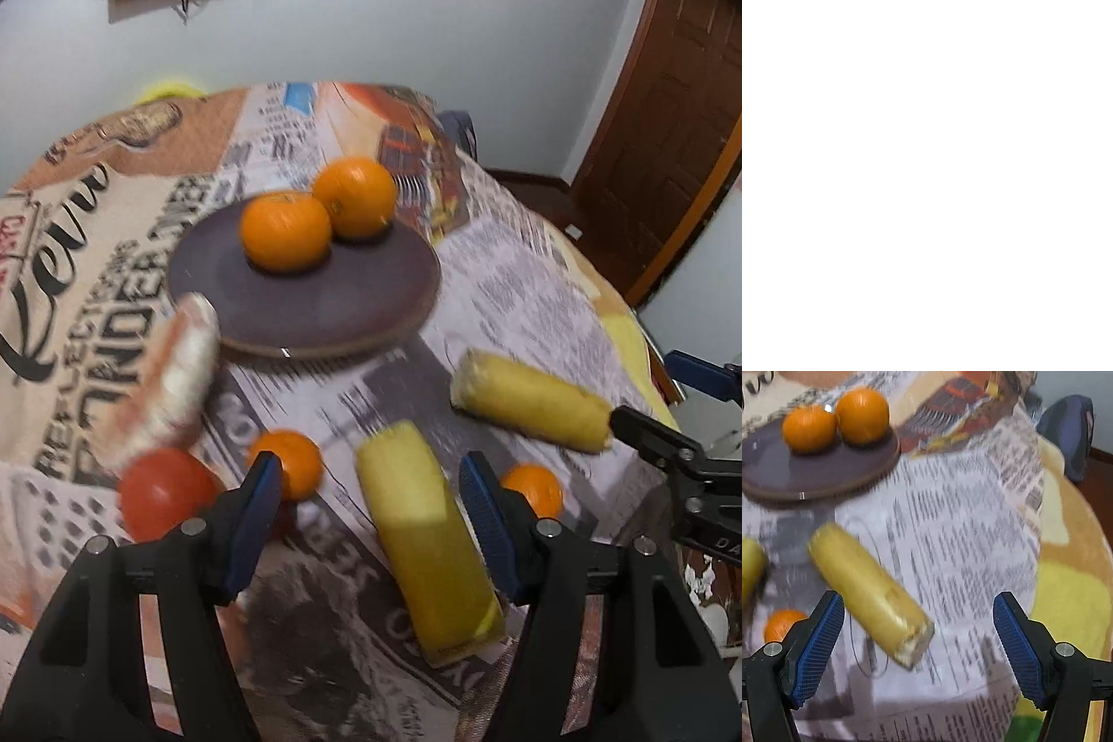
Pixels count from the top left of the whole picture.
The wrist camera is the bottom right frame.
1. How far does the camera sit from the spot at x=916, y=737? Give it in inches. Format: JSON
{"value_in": 5.4}
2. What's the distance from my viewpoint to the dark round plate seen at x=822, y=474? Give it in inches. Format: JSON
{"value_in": 9.7}
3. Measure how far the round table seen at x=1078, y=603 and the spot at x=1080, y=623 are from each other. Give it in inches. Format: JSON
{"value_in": 0.8}
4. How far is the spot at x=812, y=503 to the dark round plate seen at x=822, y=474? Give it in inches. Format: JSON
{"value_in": 1.7}
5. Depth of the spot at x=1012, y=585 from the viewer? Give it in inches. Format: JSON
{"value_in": 8.1}
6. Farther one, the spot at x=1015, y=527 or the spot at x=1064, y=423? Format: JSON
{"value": "spot at x=1064, y=423"}
